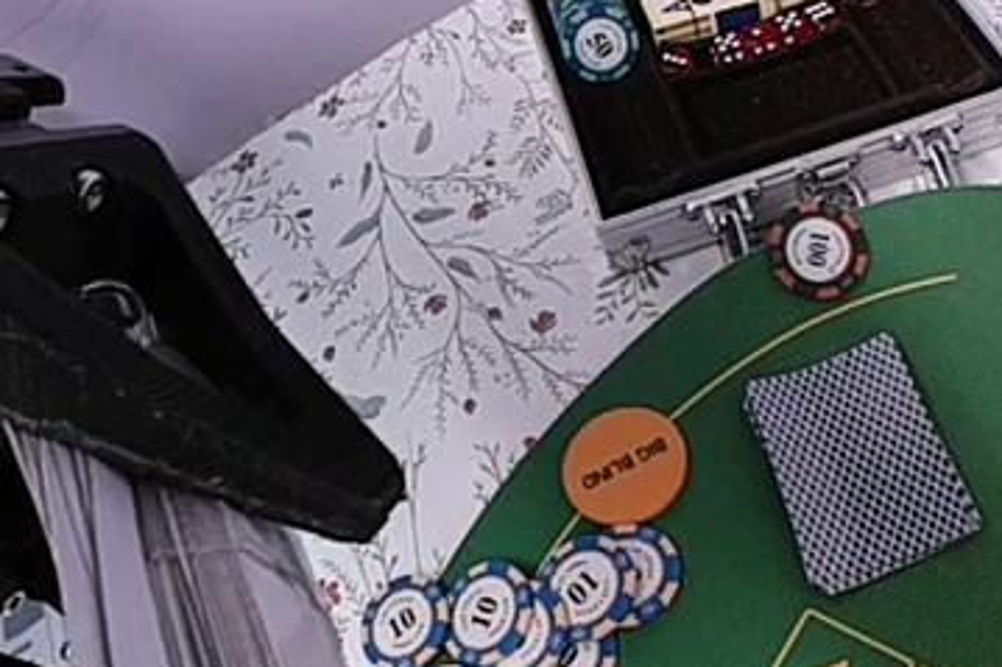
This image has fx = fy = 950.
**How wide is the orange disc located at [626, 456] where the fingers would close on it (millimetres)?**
47 mm.

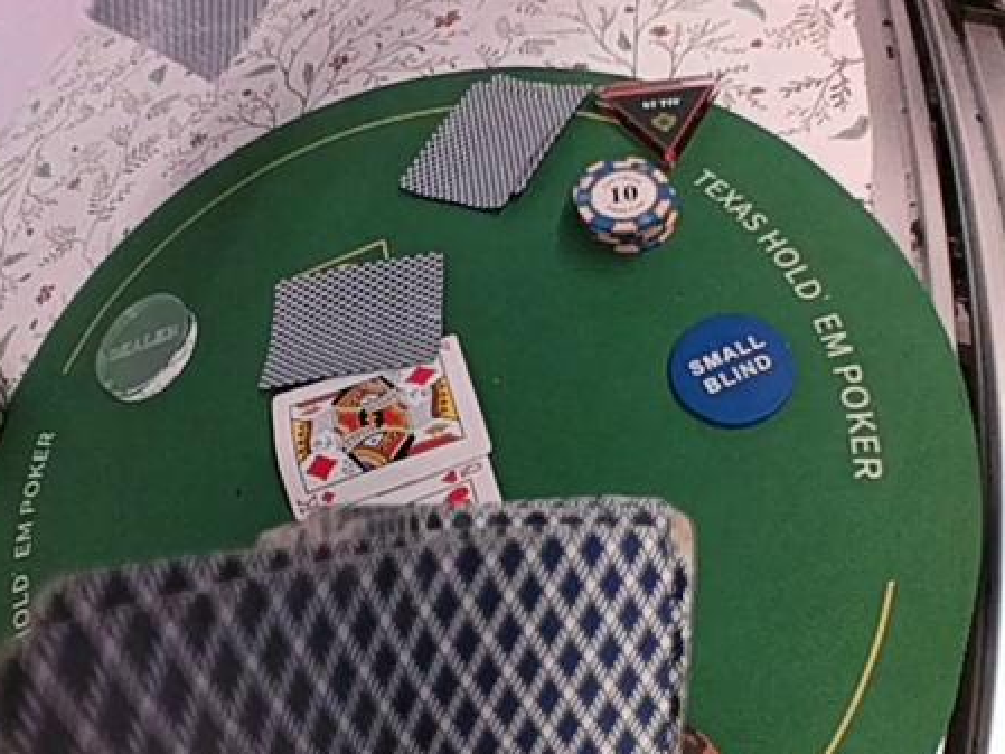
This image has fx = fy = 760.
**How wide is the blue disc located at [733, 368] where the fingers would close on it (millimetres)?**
48 mm.

